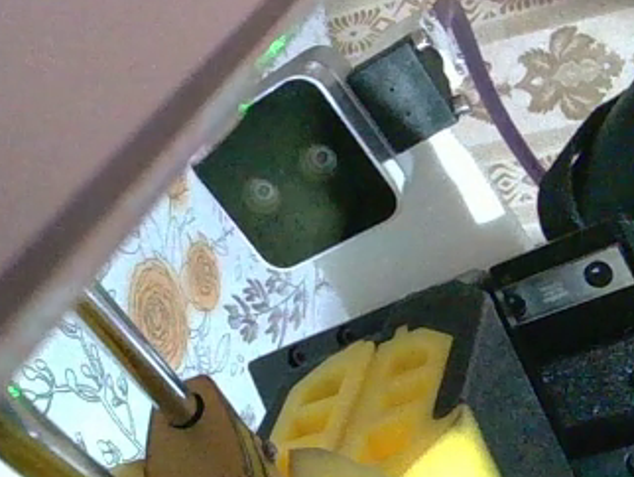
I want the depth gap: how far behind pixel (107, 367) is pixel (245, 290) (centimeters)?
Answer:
11.0 cm
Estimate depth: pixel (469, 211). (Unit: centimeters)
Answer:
19.2 cm
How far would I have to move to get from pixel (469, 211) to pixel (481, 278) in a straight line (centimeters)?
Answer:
2.1 cm
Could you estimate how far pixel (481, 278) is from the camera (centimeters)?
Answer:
17.8 cm
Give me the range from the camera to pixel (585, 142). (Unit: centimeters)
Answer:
24.6 cm
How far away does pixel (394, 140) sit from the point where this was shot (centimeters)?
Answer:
18.3 cm
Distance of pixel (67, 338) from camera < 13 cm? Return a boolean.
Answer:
false
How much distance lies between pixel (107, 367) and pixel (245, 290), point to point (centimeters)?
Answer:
11.4 cm
